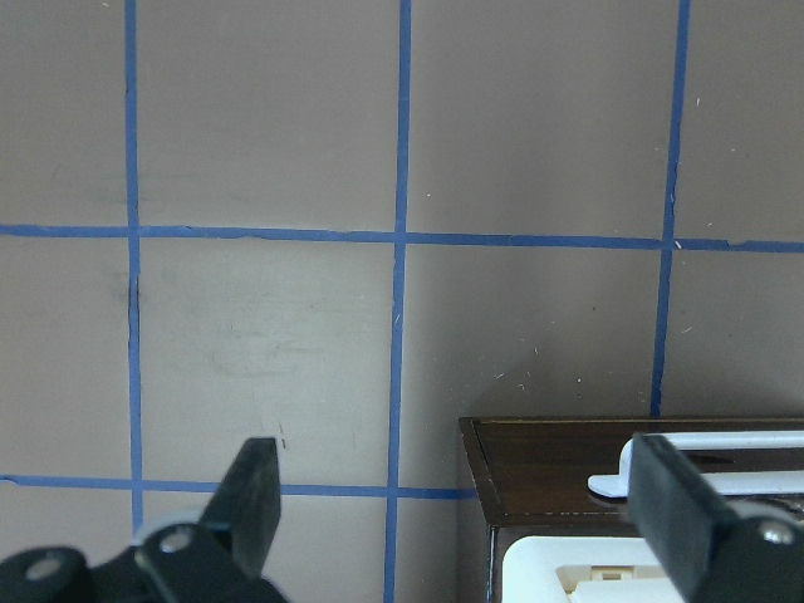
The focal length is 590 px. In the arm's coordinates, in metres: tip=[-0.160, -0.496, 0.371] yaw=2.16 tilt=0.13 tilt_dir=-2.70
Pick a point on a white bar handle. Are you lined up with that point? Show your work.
White bar handle: at (760, 483)
Going straight down, the gripper lands at: (427, 311)
Offset right in the picture: about 0.198 m
Offset up in the picture: about -0.089 m
Picture right, in the arm's axes = (cos(yaw), sin(yaw)) = (cos(2.16), sin(2.16)) = (-0.556, 0.831)
Picture up, in the arm's axes = (-sin(yaw), cos(yaw)) = (-0.831, -0.556)
Move = offset right * picture right + offset up * picture up = 0.198 * (-0.556, 0.831) + (-0.089) * (-0.831, -0.556) = (-0.036, 0.214) m
Target = tip + move = (-0.160, -0.496) + (-0.036, 0.214) = (-0.196, -0.282) m
Length of the move = sqrt((-0.036)^2 + 0.214^2) = 0.217 m
Lined up (within 0.02 m)? 0.217 >= 0.02, so no
